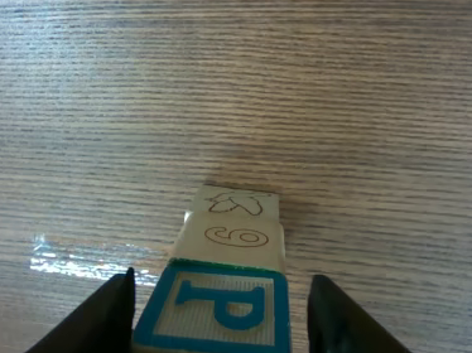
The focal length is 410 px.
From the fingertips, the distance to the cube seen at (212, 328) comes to 0.015 m.
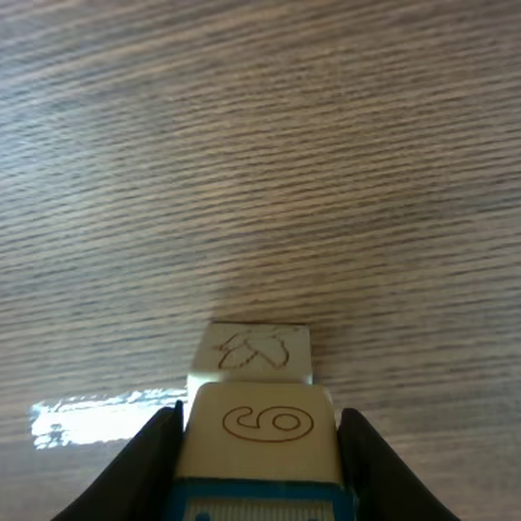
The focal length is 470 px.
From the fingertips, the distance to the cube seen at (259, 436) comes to 0.006 m.
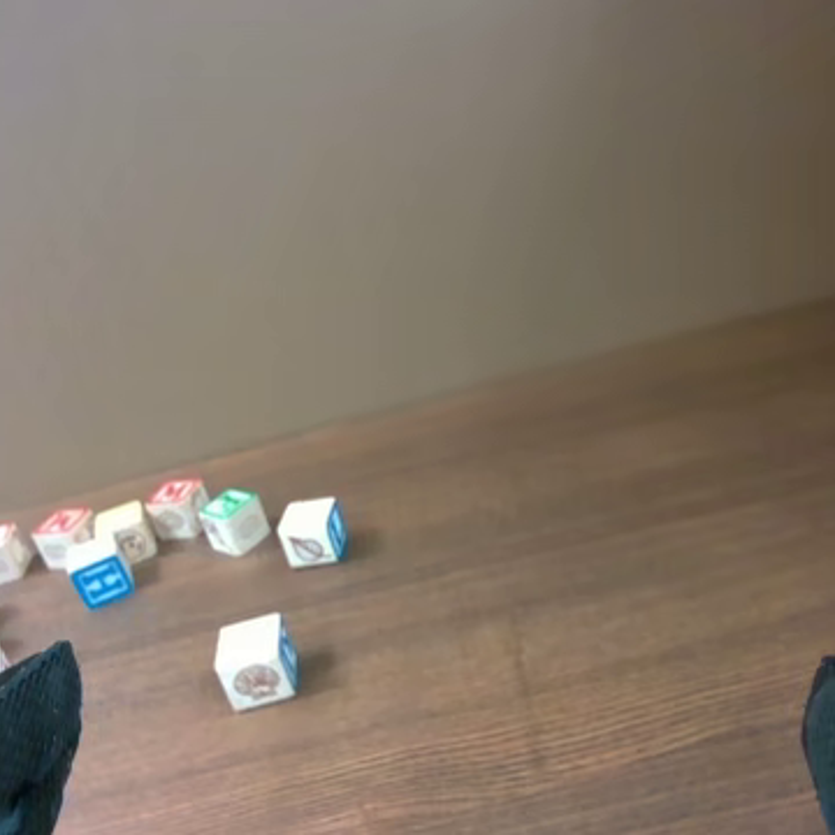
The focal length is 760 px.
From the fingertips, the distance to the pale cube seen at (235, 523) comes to 0.415 m.
